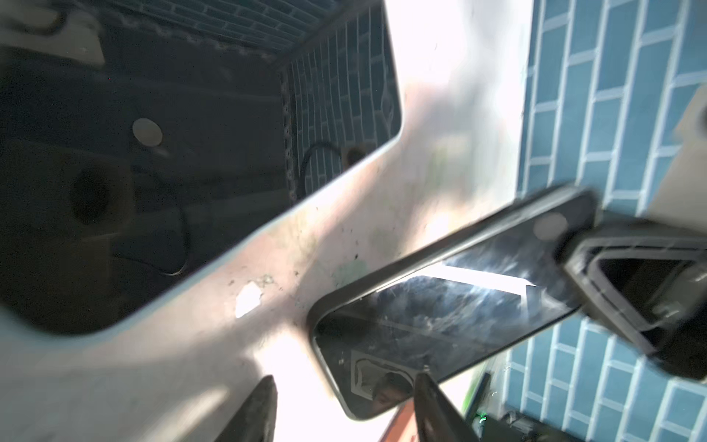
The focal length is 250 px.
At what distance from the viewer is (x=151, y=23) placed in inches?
2.36

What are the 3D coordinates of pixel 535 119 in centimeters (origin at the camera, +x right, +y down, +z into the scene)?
(37.4, -22.3, 48.4)

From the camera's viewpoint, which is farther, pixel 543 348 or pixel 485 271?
pixel 543 348

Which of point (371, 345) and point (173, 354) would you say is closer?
point (173, 354)

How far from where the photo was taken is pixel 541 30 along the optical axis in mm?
449

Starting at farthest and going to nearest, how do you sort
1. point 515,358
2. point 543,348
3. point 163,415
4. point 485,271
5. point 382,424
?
point 515,358 → point 543,348 → point 382,424 → point 485,271 → point 163,415

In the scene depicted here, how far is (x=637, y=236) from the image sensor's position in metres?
0.104

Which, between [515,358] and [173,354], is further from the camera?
[515,358]

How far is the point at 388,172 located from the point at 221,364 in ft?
0.397

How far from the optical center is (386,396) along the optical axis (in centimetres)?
11.7

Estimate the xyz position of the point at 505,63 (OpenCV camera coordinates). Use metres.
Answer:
(0.206, -0.212, 0.316)

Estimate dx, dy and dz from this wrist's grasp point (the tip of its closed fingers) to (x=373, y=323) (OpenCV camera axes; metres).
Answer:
(0.013, -0.019, 0.010)

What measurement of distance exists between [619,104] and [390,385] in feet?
1.929

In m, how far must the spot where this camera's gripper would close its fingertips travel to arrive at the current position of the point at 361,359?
0.017

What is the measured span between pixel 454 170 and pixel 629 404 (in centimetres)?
65.7

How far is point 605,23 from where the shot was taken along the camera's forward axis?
0.399 meters

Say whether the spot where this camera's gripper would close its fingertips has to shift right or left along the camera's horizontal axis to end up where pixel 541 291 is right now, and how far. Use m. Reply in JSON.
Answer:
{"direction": "right", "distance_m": 0.092}

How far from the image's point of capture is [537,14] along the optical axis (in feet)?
1.463

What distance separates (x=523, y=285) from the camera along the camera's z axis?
0.112 m

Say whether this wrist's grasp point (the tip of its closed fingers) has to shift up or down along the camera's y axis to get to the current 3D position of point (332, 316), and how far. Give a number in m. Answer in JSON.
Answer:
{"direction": "up", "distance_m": 0.022}

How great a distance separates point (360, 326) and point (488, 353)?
0.070m

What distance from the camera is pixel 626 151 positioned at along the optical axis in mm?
416

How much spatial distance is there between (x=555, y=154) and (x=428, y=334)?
0.556 meters

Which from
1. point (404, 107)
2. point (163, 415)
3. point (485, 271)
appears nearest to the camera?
point (163, 415)

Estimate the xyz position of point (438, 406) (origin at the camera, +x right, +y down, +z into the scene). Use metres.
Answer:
(0.028, 0.045, 0.073)

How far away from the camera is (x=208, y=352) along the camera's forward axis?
8.2cm

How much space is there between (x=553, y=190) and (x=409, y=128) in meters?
0.086
